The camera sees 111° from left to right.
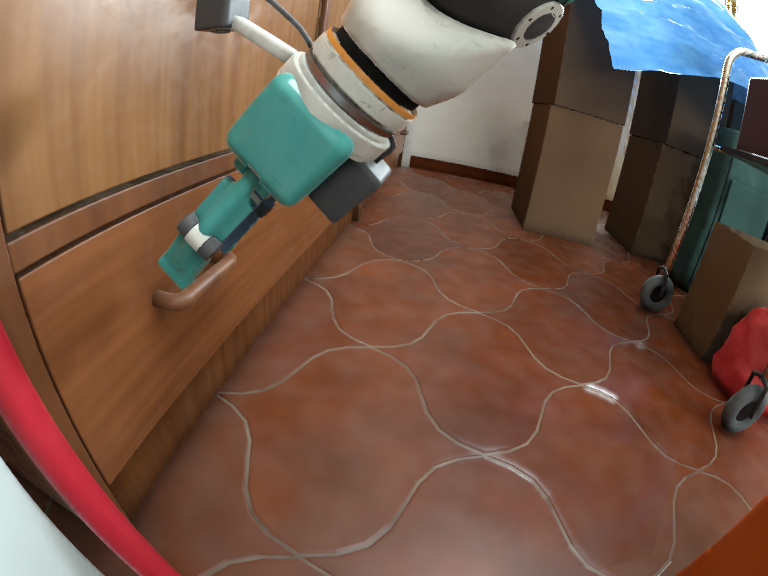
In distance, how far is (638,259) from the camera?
1.301m

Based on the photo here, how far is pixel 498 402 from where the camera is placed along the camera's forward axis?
556 millimetres

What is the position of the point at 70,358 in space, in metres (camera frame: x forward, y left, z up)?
(0.210, 0.216, -0.049)

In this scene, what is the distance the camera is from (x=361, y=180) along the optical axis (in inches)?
7.45

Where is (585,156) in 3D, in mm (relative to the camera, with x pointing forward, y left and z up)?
(1192, -696, 454)

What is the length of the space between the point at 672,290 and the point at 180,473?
1131mm

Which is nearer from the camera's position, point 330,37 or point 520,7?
point 520,7

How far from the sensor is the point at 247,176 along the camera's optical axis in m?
0.184

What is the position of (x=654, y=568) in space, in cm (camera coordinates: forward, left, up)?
(30.2, -31.7, -32.8)

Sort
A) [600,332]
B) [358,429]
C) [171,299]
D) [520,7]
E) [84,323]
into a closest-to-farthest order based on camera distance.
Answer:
[520,7] < [84,323] < [171,299] < [358,429] < [600,332]

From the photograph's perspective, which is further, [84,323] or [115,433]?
[115,433]

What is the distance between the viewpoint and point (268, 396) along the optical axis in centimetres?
50.9

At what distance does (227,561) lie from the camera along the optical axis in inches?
11.67

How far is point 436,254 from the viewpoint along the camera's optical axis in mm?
1033

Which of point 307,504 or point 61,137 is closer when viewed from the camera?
point 61,137

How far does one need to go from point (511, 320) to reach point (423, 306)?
0.184 metres

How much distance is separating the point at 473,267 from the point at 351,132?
2.816 ft

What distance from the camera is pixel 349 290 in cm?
80.0

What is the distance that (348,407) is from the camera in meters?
0.514

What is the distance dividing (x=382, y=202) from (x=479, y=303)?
27.76 inches

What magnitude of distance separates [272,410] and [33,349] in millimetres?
345

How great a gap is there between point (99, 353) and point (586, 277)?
44.89 inches

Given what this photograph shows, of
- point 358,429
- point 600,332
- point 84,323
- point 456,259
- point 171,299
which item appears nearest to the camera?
point 84,323
